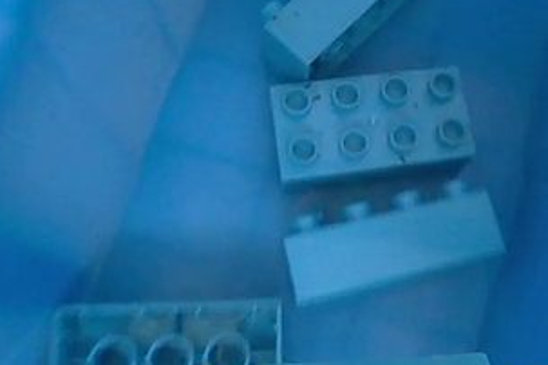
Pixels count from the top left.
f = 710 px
**If a horizontal line sweeps down the photo from its top edge, which would it touch first, the light blue brick at pixel column 378, row 123 or the small blue brick at pixel column 122, row 358?
A. the light blue brick
B. the small blue brick**
A.

**Where would you grab the light blue brick at pixel column 378, row 123, its right or left side, to pull it out toward the nearest side edge of the image?
A. right
B. left**
A.

**From the camera's spot, on which side of the light blue brick at pixel column 378, row 123 should I tell someone to look for the small blue brick at pixel column 122, row 358, right or left?
A. left
B. right**
A.

